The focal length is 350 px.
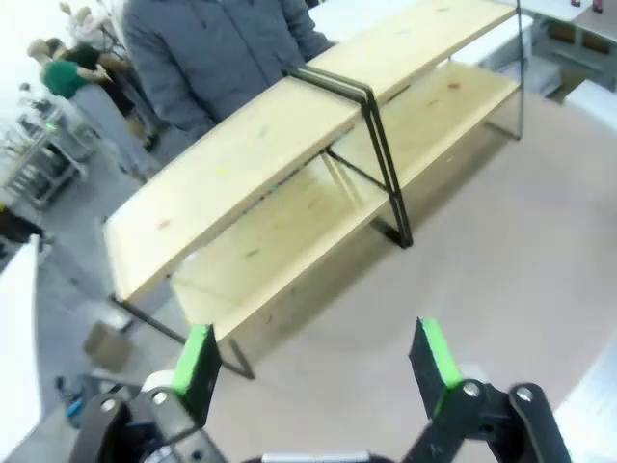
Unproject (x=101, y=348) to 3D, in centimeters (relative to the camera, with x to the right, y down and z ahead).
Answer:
(-124.6, 67.1, 177.5)

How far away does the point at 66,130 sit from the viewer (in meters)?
3.788

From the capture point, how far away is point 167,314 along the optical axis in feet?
6.368

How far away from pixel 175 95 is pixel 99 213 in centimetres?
278.9

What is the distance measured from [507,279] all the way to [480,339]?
4.90 inches

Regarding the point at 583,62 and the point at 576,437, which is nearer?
the point at 576,437

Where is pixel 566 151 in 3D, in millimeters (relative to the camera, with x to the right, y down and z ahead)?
(605, -200, 649)

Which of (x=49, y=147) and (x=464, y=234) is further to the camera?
(x=49, y=147)

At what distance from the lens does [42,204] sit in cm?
392.6

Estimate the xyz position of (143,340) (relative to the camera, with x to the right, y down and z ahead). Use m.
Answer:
(-1.002, 0.629, 1.891)

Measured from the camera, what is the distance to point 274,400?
59.9 cm

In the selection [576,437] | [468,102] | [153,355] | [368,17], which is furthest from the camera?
[153,355]

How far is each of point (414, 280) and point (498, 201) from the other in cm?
25.3

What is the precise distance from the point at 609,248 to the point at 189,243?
2.410 ft

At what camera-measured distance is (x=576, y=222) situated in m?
0.559

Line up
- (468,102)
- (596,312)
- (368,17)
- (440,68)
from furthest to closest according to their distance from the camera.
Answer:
1. (368,17)
2. (440,68)
3. (468,102)
4. (596,312)

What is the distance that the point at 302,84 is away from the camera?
20.26 inches

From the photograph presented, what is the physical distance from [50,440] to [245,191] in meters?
2.448

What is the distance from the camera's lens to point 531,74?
1.763 m

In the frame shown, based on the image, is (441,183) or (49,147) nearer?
(441,183)

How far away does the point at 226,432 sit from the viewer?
58.9 cm

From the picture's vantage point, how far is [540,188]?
0.631 meters

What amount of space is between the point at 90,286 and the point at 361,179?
2603 mm
